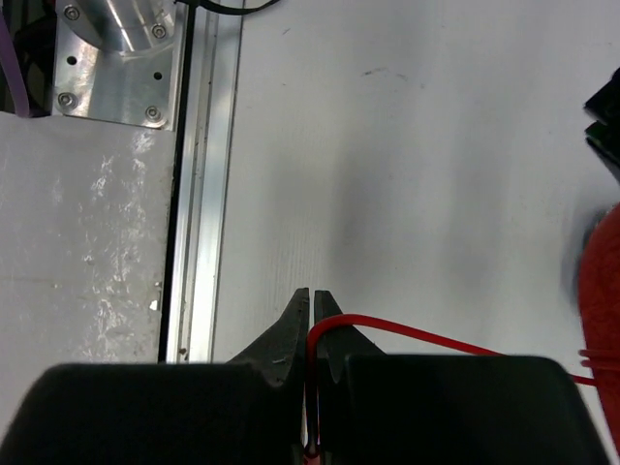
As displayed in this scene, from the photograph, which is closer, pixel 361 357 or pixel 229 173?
pixel 361 357

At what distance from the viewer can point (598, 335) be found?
159 millimetres

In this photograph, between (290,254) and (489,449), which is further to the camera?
(290,254)

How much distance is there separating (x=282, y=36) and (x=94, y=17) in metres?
0.142

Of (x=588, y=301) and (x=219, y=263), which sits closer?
(x=588, y=301)

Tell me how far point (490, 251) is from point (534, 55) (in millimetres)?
206

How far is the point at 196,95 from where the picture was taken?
31.3 centimetres

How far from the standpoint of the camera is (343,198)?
34.7 centimetres

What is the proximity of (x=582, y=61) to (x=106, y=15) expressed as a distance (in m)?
0.455

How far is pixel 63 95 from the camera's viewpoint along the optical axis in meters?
0.273

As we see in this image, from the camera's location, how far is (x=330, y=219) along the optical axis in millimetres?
345

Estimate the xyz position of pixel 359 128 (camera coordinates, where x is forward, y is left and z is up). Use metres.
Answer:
(0.346, -0.041, 0.097)

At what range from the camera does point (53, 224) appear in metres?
0.287

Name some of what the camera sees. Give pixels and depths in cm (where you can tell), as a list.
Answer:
- thin red cord (407, 331)
- metal rail (200, 174): 31.6 cm

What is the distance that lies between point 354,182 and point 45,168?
9.74 inches

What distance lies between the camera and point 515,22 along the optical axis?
14.92 inches

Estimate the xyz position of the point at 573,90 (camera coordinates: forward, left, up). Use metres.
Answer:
(0.400, -0.275, 0.154)

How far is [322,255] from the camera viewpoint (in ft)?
1.131
